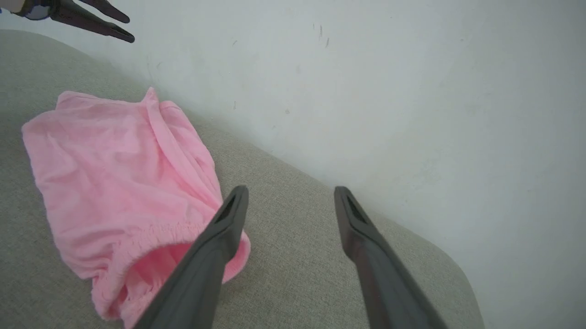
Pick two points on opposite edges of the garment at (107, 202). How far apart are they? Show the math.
True span ≈ 18.8 cm
Opposite edges: (54, 238), (201, 140)
Span in pixels = √((201 − 54)² + (238 − 140)²) = 177 px
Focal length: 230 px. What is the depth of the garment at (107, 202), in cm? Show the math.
Depth = focal length × true span / span in pixels = 230 × 18.8 / 177 = 24.4 cm
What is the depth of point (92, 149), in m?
0.244
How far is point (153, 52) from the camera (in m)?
0.540
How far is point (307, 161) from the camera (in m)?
0.527
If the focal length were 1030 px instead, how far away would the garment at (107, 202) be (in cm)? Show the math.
Depth = focal length × true span / span in pixels = 1030 × 18.8 / 177 = 109.4 cm
